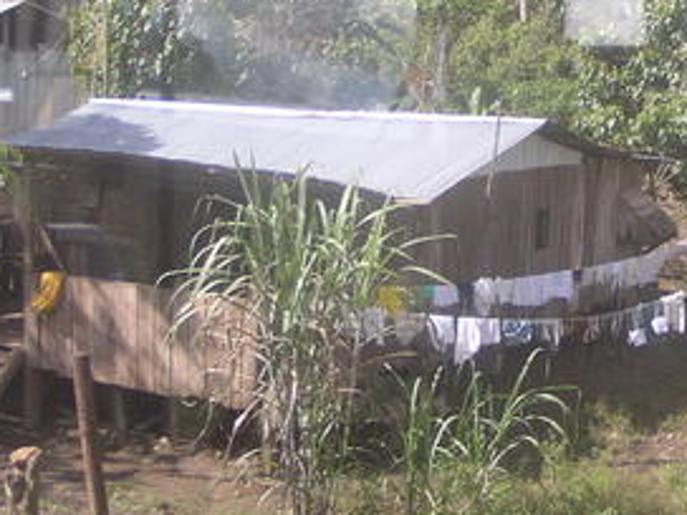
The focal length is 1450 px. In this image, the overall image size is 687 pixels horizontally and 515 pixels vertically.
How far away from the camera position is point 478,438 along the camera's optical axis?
25.0 feet

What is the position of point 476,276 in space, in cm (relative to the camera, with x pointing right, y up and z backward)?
(97, -14, -1059)

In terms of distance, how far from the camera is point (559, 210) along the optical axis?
36.9 feet

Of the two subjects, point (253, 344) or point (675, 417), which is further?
point (675, 417)

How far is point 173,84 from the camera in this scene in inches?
519

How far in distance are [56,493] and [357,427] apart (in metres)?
1.87

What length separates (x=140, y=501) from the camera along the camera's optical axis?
29.3 ft

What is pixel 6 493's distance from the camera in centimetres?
832

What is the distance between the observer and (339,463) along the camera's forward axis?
790cm

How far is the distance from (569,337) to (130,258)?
11.6 ft

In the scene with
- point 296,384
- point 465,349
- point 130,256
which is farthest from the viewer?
point 130,256

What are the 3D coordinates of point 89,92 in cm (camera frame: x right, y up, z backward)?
(-221, 146, -1297)

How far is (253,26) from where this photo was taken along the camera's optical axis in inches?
510

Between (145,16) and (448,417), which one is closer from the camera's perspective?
(448,417)

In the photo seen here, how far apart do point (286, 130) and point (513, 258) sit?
1965 mm

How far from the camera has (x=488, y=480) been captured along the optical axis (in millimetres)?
7646

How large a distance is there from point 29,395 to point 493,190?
3.60 m

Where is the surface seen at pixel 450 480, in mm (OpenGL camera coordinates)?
(570, -1176, -7738)

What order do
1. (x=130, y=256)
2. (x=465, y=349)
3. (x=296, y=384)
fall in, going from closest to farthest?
(x=296, y=384), (x=465, y=349), (x=130, y=256)

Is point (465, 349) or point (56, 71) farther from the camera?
point (56, 71)

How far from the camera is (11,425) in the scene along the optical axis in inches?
420

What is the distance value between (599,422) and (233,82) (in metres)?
5.02

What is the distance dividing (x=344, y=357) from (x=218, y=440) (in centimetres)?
263
